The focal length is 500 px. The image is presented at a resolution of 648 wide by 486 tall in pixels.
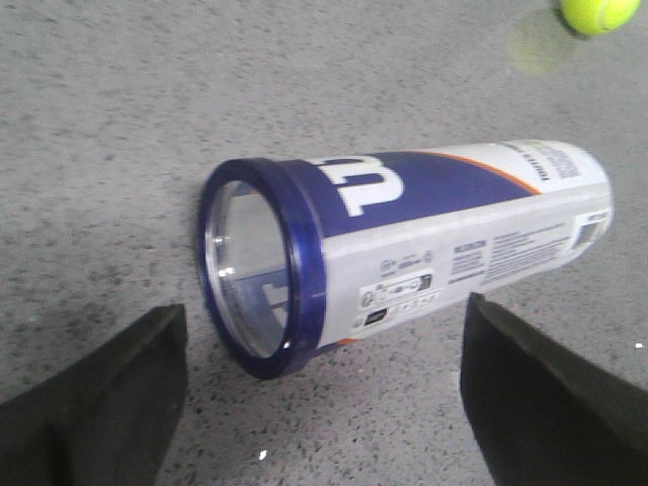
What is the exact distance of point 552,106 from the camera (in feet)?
1.349

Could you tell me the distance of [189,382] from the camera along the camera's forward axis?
0.622 ft

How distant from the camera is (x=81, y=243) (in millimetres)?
188

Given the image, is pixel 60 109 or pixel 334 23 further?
pixel 334 23

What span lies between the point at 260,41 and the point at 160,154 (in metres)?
0.096

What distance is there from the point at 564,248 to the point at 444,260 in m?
0.090

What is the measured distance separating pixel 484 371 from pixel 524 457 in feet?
0.059

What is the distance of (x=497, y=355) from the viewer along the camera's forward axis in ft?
0.309

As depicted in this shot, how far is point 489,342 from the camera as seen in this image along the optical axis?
0.319 ft

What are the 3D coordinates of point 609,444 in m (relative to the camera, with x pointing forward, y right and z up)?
(0.065, 0.037, -0.029)

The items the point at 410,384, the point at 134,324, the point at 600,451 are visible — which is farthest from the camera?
the point at 410,384

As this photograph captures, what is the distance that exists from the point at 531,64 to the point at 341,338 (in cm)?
34.8

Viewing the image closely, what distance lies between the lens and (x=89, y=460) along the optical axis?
0.229 ft

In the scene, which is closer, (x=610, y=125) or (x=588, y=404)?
(x=588, y=404)

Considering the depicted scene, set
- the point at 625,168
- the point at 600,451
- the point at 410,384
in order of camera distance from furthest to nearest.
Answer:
the point at 625,168 → the point at 410,384 → the point at 600,451

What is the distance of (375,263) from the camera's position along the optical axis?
0.162 m

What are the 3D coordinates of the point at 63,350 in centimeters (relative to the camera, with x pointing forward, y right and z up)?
(17.2, -9.0, -4.5)

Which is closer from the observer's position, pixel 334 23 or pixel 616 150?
pixel 334 23

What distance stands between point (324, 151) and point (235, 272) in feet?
0.304

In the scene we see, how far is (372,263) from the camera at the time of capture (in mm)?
161

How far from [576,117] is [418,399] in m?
0.305

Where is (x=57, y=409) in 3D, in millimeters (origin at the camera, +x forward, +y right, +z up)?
(67, -36, -25)

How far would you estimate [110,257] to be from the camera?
0.191m
